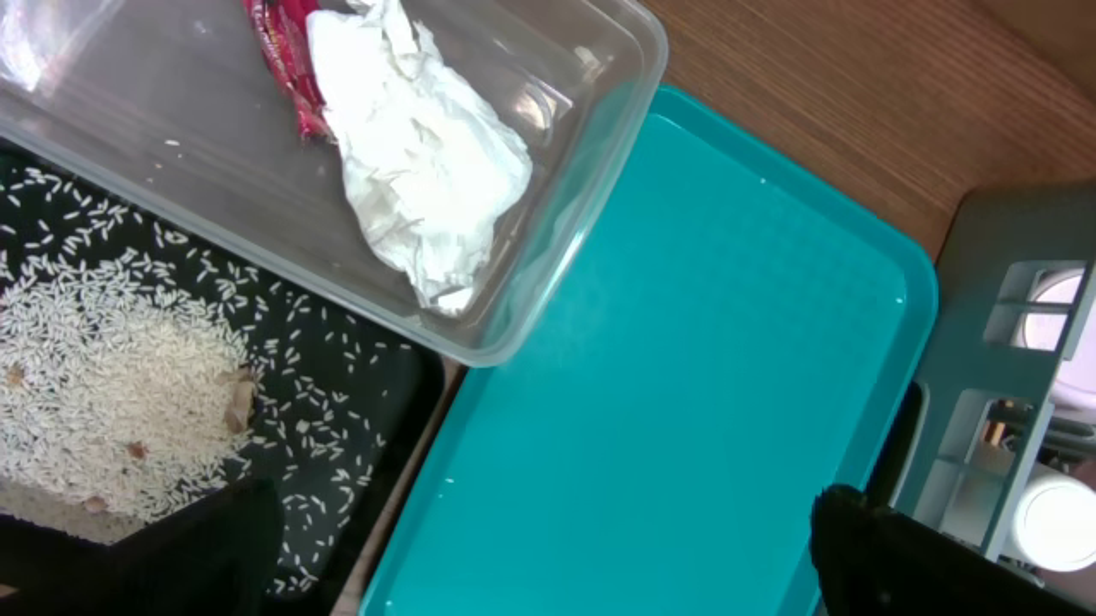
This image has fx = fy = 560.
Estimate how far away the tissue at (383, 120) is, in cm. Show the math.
Actual size ~ 14.0 cm
Endpoints: (309, 33), (490, 245)
Size in pixels = sqrt((490 - 309)**2 + (245 - 33)**2) = 279 px
Depth = focal length * actual size / size in pixels = 560 * 14.0 / 279 = 28.1 cm
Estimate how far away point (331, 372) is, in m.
0.33
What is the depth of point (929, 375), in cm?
40.7
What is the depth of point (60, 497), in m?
0.29
